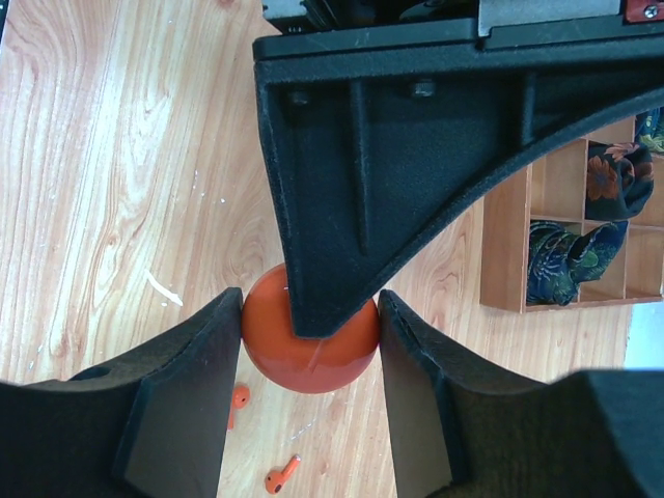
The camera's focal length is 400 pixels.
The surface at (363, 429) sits 35.3 cm from the camera.
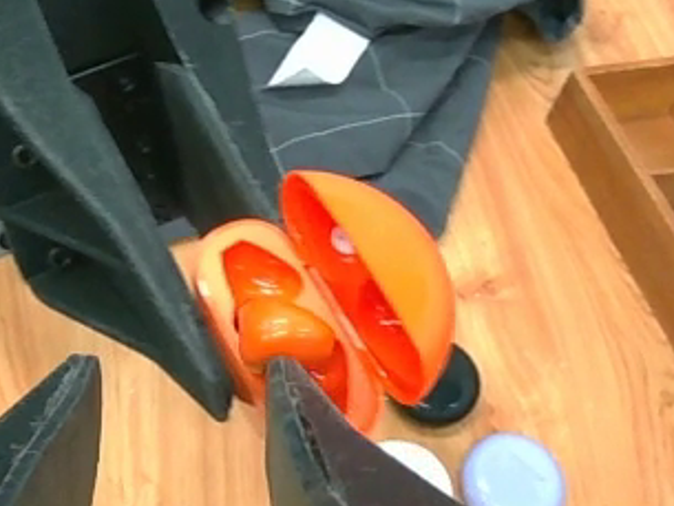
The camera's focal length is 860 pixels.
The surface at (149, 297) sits 17.4 cm from the camera.
